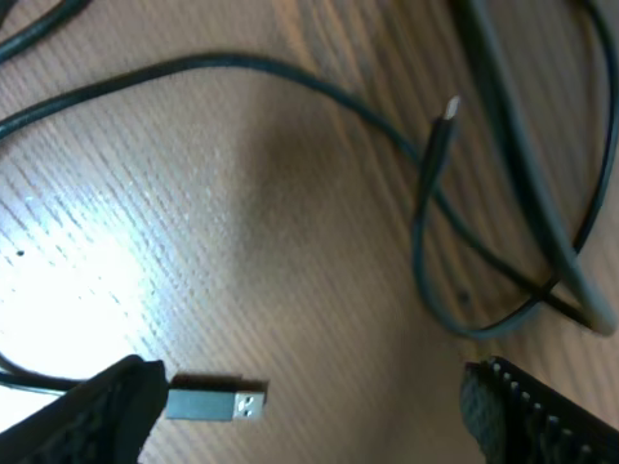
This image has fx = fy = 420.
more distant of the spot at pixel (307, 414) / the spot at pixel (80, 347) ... spot at pixel (307, 414)
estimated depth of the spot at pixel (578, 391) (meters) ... 0.224
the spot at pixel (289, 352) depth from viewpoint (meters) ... 0.183
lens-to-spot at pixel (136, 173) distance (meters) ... 0.157
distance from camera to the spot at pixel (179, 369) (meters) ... 0.174
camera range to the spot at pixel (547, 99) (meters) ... 0.188
